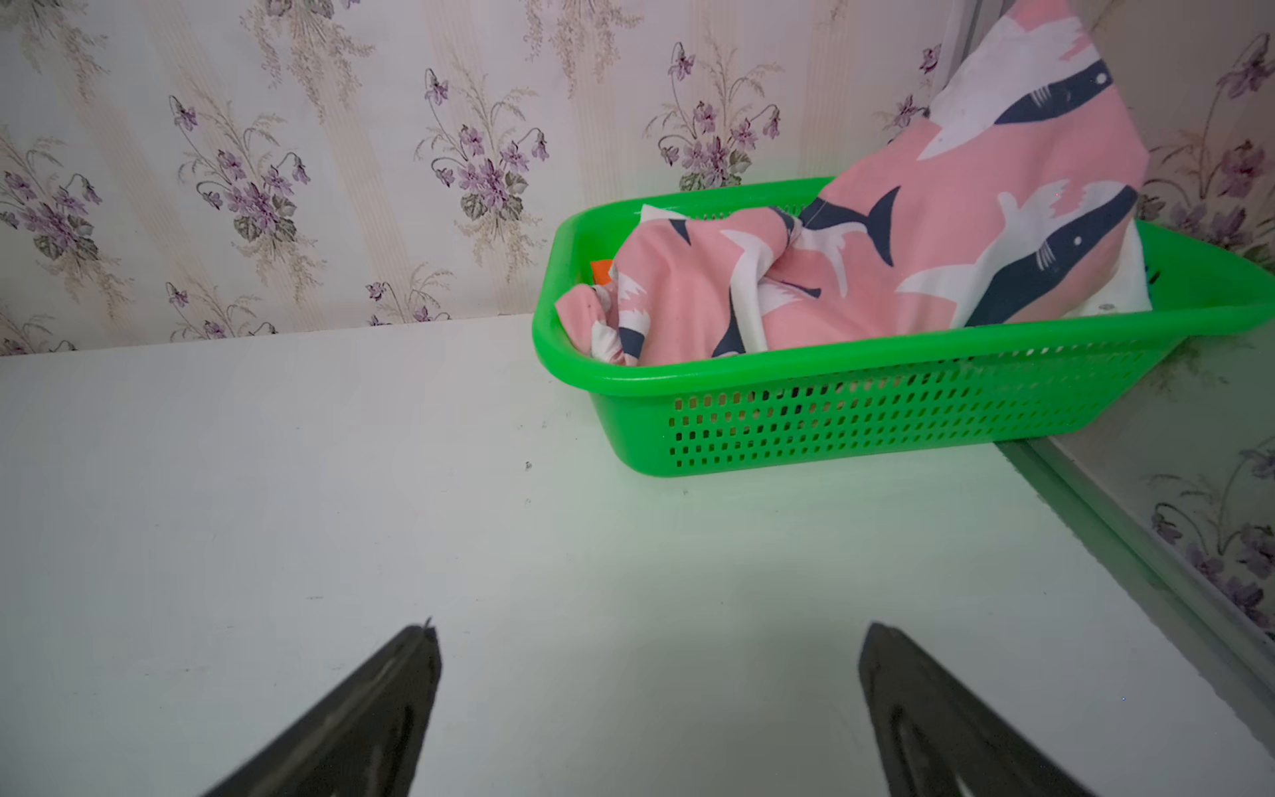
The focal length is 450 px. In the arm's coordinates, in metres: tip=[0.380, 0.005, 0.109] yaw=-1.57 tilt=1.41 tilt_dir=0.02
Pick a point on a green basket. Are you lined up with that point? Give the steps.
Green basket: at (898, 420)
Spot straight below the gripper: below the picture
Gap right in the picture: about 0.139 m
Gap up in the picture: about 0.151 m
Picture right, in the arm's axes = (cos(yaw), sin(yaw)) = (cos(-1.57), sin(-1.57)) = (0.001, -1.000)
Picture up, in the arm's axes = (-sin(yaw), cos(yaw)) = (1.000, 0.001)
Move = gap right * picture right + gap up * picture up = 0.139 * (0.001, -1.000) + 0.151 * (1.000, 0.001) = (0.151, -0.139) m
New position = tip + move = (0.380, 0.005) + (0.151, -0.139) = (0.531, -0.134) m
Distance to move = sqrt(0.151^2 + (-0.139)^2) = 0.205 m
Lined up (within 0.02 m)? 0.205 >= 0.02, so no
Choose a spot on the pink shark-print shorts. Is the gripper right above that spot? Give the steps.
Pink shark-print shorts: at (967, 227)
Spot straight below the gripper: below the picture
Gap right in the picture: about 0.172 m
Gap up in the picture: about 0.193 m
Picture right, in the arm's axes = (cos(yaw), sin(yaw)) = (cos(-1.57), sin(-1.57)) = (0.001, -1.000)
Picture up, in the arm's axes = (-sin(yaw), cos(yaw)) = (1.000, 0.001)
Move = gap right * picture right + gap up * picture up = 0.172 * (0.001, -1.000) + 0.193 * (1.000, 0.001) = (0.193, -0.172) m
New position = tip + move = (0.380, 0.005) + (0.193, -0.172) = (0.573, -0.167) m
Distance to move = sqrt(0.193^2 + (-0.172)^2) = 0.259 m
Lined up (within 0.02 m)? 0.259 >= 0.02, so no
